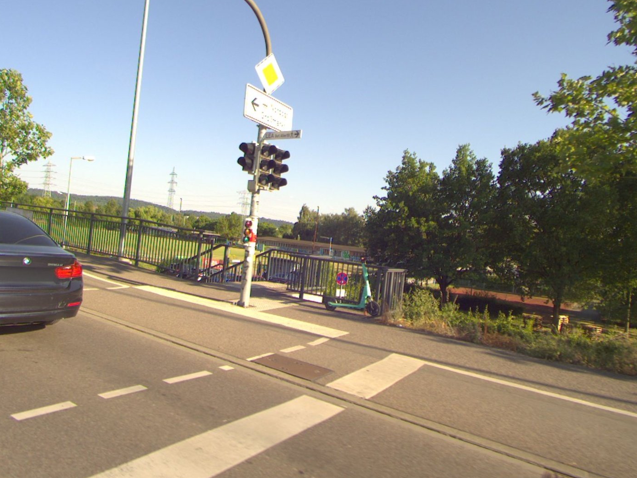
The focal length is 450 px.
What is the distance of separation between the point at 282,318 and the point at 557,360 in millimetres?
4653

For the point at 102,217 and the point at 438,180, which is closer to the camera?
the point at 102,217

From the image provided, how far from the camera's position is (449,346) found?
7.48 meters

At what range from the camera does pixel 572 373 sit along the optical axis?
6.61 metres

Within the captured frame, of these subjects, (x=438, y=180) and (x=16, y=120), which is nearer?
(x=16, y=120)

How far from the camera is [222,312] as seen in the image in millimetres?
8192

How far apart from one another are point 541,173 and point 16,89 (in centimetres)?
3064

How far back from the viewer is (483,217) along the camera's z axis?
36.6 metres

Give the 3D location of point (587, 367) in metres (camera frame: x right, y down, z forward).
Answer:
(4.29, 1.98, 7.29)

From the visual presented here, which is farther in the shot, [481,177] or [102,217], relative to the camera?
[481,177]

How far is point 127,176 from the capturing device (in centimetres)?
1365

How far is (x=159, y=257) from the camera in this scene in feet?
41.2

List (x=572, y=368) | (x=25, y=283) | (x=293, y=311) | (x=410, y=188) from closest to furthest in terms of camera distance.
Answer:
(x=25, y=283) → (x=572, y=368) → (x=293, y=311) → (x=410, y=188)

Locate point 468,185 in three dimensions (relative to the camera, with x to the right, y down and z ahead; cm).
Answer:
(1206, -416, 3680)

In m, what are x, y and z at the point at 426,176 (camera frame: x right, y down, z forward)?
(8.07, -4.48, 34.06)

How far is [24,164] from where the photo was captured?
20.7 meters

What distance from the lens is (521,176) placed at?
34198mm

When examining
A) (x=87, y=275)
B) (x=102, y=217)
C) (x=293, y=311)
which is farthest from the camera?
(x=102, y=217)

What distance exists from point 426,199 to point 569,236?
11.2m

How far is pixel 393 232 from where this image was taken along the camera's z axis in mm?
36159

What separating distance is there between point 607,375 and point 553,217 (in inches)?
1017

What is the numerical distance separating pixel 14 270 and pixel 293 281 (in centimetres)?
955

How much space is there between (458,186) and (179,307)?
94.4ft
